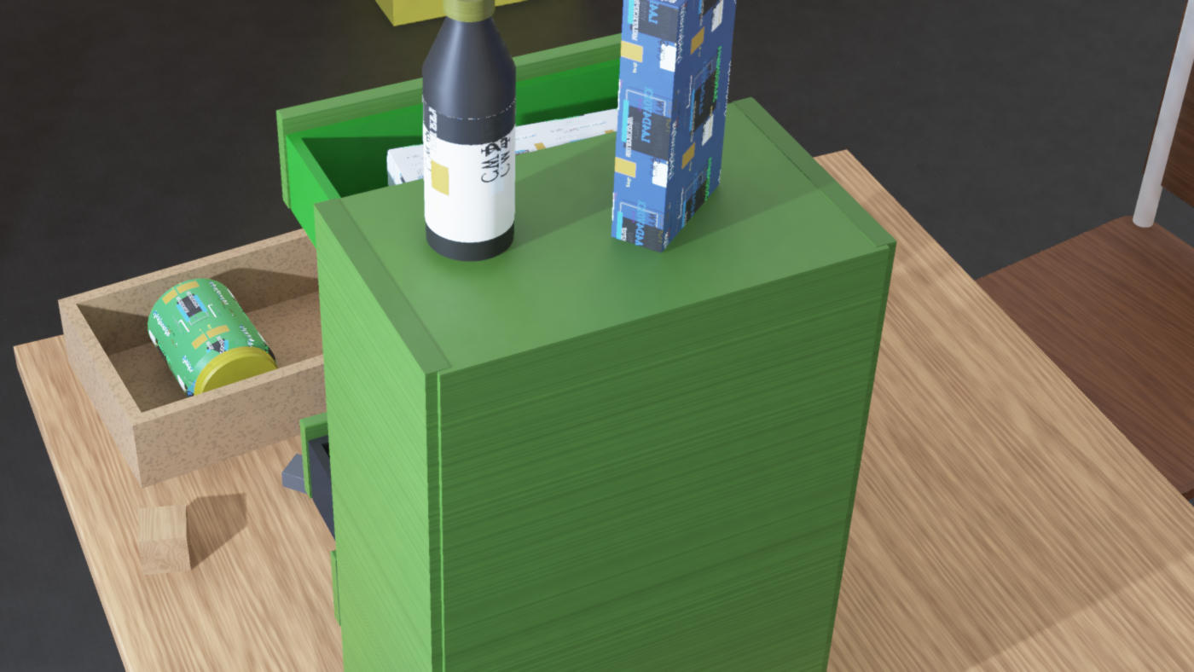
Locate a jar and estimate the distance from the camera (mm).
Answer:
(206, 337), 1806 mm

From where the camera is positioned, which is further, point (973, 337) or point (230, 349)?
point (973, 337)

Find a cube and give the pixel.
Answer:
[164, 539]

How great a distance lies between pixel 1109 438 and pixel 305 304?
79.3cm

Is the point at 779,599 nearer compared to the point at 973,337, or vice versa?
the point at 779,599

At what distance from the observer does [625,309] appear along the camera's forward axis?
3.934 feet

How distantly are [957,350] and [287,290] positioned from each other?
0.67 metres

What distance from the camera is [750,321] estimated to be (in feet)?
4.06

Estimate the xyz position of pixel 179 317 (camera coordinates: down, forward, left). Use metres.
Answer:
(-0.017, 1.834, 0.386)

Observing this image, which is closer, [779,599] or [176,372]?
[779,599]

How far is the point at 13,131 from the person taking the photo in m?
3.65

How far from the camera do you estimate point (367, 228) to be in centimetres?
125.3

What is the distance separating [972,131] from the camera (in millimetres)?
3774

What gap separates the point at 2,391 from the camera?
3.10m

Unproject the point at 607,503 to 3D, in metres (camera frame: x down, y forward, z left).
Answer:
(0.108, 1.280, -0.007)

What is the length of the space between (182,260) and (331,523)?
1.89m

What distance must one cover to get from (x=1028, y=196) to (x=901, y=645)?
2.08m

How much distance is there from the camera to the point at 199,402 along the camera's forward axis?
5.761 feet

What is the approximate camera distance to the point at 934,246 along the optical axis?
2.10m
